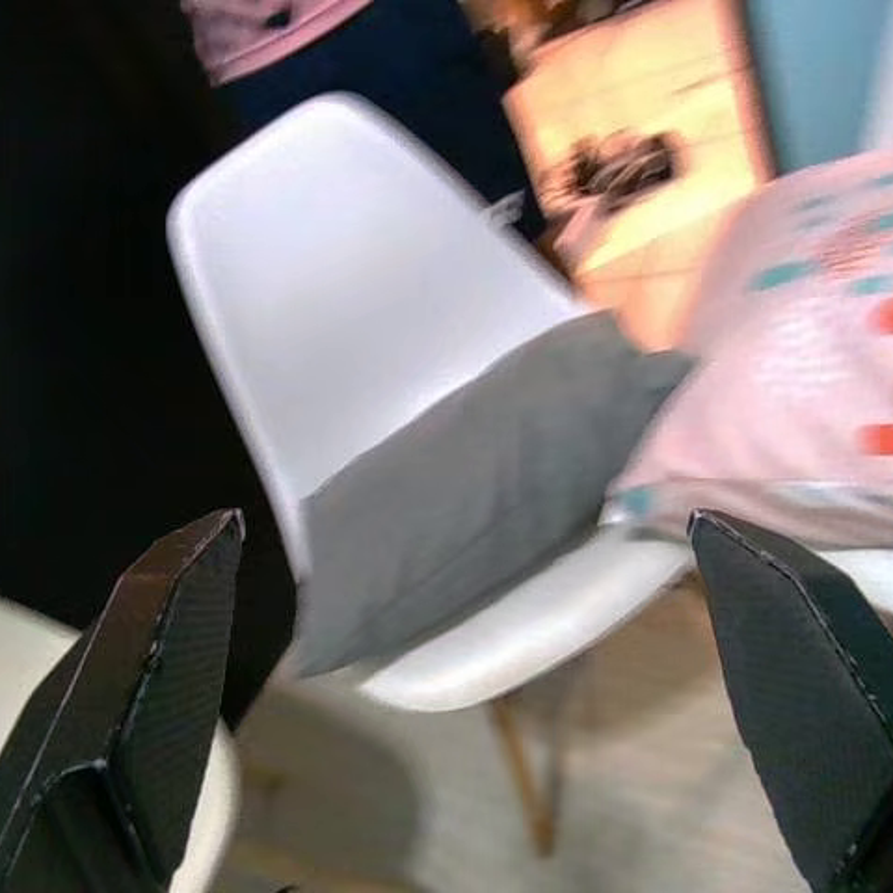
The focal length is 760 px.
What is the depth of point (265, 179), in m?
0.869
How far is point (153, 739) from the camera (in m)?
0.076
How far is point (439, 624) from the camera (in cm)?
65.3
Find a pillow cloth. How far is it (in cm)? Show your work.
Pixel: (492, 482)
Opposite edges: (301, 613), (677, 355)
Span in the image = √((677 - 301)² + (613 - 355)²) = 456 px
Physical span ≈ 38.3 cm
Distance from the camera = focal length × physical span / span in the image = 760 × 38.3 / 456 = 63.8 cm
